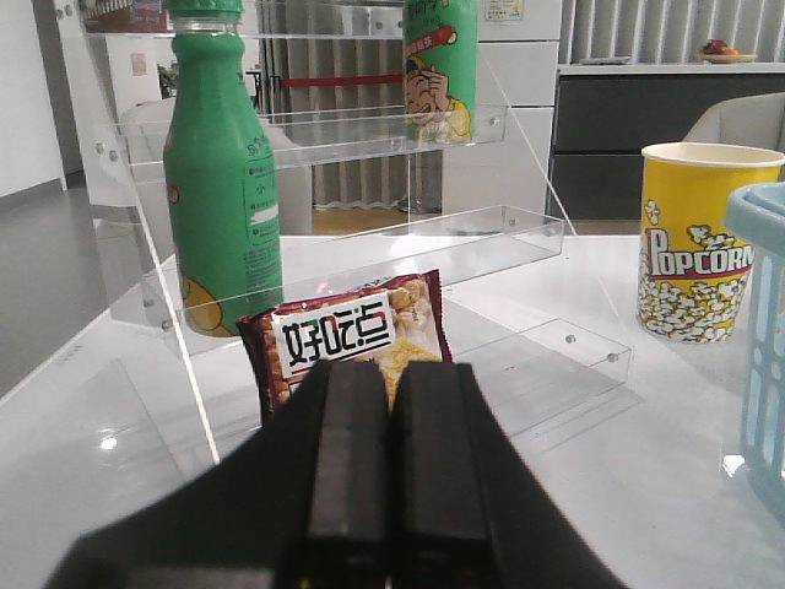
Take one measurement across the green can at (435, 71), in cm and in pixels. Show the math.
Physical span: about 6.1 cm
Opposite edges: (405, 71), (475, 71)
Span in pixels = 475 - 405 = 70 px
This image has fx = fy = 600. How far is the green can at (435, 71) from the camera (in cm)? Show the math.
Depth = focal length * physical span / span in pixels = 600 * 6.1 / 70 = 52.3 cm
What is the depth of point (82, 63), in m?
0.44
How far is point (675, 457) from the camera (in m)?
0.42
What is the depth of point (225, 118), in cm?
34.9
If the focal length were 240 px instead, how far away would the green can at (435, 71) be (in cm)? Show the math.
Depth = focal length * physical span / span in pixels = 240 * 6.1 / 70 = 20.9 cm
